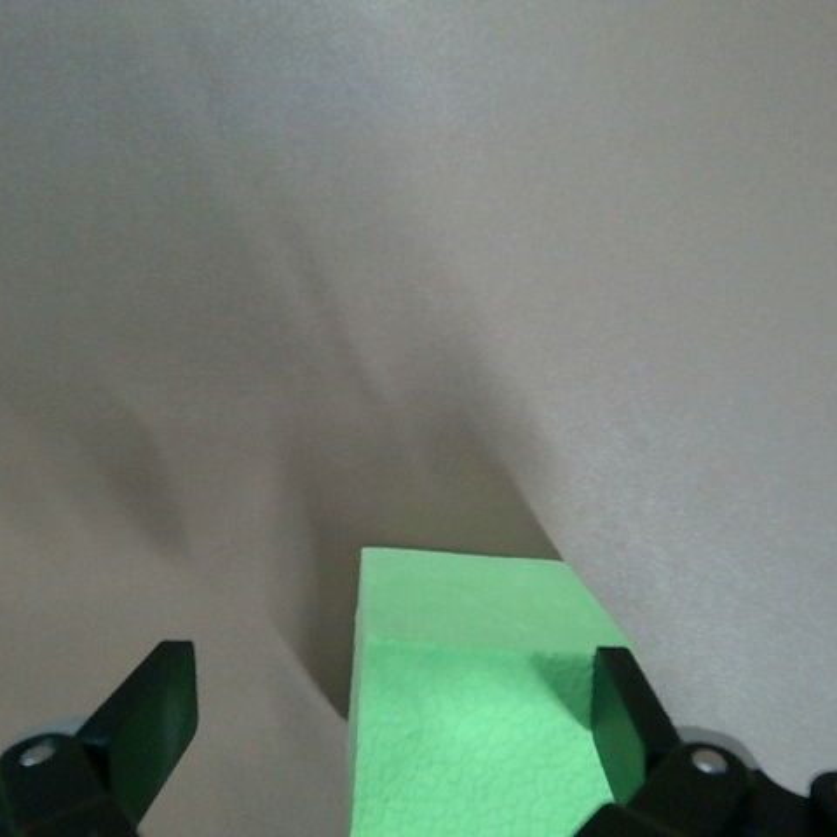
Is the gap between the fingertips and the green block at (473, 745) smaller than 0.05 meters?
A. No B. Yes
B.
